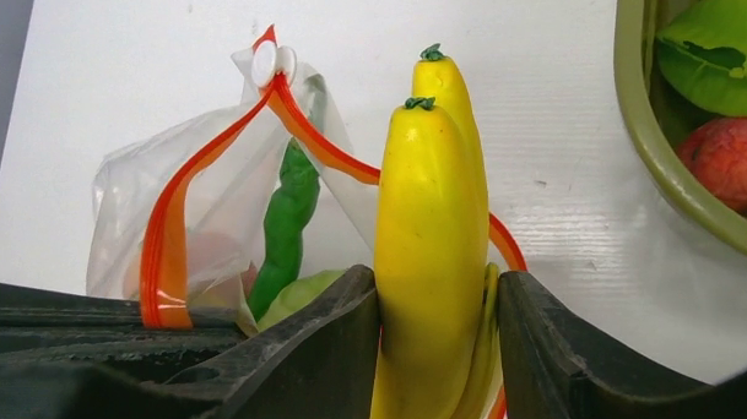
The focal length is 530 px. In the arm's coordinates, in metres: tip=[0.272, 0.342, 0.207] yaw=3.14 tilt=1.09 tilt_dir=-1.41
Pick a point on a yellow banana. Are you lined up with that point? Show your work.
Yellow banana: at (432, 238)
Going straight down, the gripper lands at: (439, 283)
Offset right in the picture ≈ 0.007 m
Offset up in the picture ≈ 0.008 m
Picture right, in the arm's axes = (cos(yaw), sin(yaw)) = (cos(3.14), sin(3.14)) = (-1.000, 0.002)
Picture up, in the arm's axes = (-sin(yaw), cos(yaw)) = (-0.002, -1.000)
Move = offset right · picture right + offset up · picture up = 0.007 · (-1.000, 0.002) + 0.008 · (-0.002, -1.000) = (-0.007, -0.008) m
Goal = tip + move = (0.272, 0.342) + (-0.007, -0.008) = (0.265, 0.334) m
Length of the move = √((-0.007)² + (-0.008)²) = 0.011 m
Lined up (within 0.02 m)? 0.011 < 0.02, so yes
